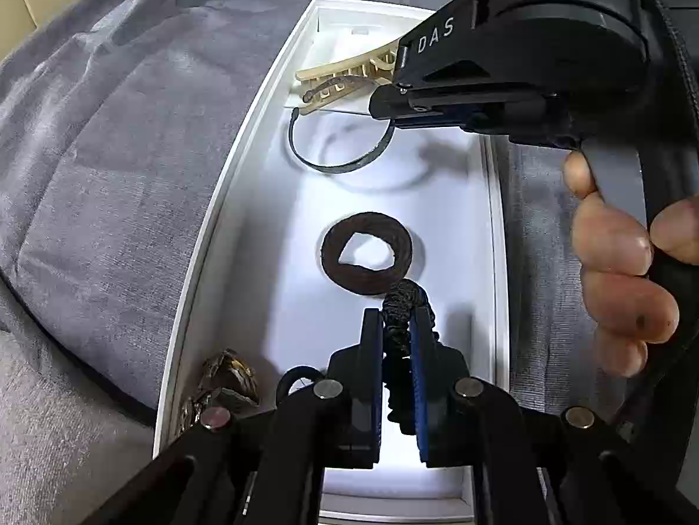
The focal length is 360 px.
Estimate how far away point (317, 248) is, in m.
0.186
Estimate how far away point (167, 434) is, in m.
0.102
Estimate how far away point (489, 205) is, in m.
0.172
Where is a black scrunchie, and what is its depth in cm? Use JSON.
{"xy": [359, 280], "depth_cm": 17.2}
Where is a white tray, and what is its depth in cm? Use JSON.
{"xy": [258, 293], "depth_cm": 17.0}
